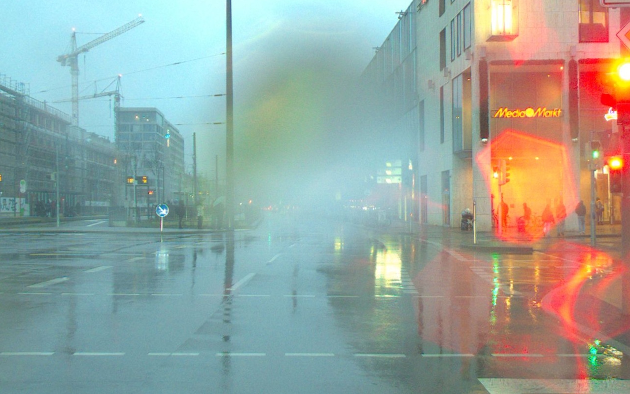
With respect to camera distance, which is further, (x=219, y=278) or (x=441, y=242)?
(x=441, y=242)

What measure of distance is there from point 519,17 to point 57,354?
727 cm

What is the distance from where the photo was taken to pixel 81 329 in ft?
31.0

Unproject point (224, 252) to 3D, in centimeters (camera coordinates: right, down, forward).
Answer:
(-508, 296, 4454)

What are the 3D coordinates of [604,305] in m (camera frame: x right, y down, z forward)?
(4.21, 1.51, 11.47)

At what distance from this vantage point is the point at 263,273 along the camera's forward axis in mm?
16549

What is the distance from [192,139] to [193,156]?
77 cm

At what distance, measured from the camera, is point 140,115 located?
38.8 metres

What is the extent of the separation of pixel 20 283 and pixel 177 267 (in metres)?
25.8

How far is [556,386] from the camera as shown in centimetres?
672

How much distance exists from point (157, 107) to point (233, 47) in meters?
8.30

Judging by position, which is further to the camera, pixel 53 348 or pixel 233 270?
pixel 233 270

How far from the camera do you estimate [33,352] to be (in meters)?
7.89

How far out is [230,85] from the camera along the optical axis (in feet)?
150

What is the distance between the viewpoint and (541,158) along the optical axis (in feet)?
167

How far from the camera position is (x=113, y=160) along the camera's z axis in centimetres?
3877

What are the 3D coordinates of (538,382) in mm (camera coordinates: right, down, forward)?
(1913, 1514, 6784)

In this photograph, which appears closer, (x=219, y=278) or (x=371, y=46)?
(x=219, y=278)

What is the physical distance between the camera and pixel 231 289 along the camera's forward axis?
13752 millimetres

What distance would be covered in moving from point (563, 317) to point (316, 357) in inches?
178

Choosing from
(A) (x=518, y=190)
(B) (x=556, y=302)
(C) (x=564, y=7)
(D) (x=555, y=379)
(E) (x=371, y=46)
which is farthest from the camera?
(E) (x=371, y=46)

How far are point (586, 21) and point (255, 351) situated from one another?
20.8ft

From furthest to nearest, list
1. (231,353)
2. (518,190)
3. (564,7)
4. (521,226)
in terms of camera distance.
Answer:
(518,190), (521,226), (564,7), (231,353)
